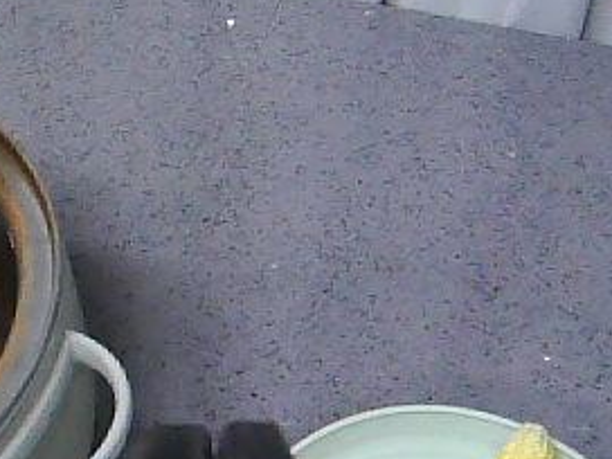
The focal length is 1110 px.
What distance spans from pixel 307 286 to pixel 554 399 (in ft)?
0.44

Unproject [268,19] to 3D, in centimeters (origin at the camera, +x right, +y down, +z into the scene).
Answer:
(-2.4, -13.6, 71.7)

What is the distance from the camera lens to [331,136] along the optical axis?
0.65 m

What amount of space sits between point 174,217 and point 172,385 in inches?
4.26

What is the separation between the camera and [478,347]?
0.56 meters

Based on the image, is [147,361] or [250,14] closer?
[147,361]

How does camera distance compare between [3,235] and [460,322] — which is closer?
[3,235]

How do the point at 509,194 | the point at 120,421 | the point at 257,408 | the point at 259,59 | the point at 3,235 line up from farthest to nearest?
1. the point at 259,59
2. the point at 509,194
3. the point at 257,408
4. the point at 3,235
5. the point at 120,421

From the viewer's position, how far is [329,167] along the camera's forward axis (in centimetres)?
63.6

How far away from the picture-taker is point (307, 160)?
2.095 ft

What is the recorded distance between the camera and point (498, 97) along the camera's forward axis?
680 mm

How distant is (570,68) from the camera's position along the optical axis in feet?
2.30

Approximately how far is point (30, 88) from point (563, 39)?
335 millimetres

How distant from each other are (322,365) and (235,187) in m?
0.12

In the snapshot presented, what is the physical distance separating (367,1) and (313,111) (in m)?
0.11

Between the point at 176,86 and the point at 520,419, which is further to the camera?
the point at 176,86

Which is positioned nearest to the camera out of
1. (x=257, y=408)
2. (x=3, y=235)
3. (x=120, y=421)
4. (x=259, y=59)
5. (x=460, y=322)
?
(x=120, y=421)

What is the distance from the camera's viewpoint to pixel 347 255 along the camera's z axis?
595mm

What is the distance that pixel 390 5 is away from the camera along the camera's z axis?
73.5 cm

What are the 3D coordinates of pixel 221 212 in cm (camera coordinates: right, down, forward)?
(-4.7, -0.9, 60.9)

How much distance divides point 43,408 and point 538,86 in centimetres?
41.1

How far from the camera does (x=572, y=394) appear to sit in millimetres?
546

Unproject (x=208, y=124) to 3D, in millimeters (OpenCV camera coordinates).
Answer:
(-58, -62, 652)
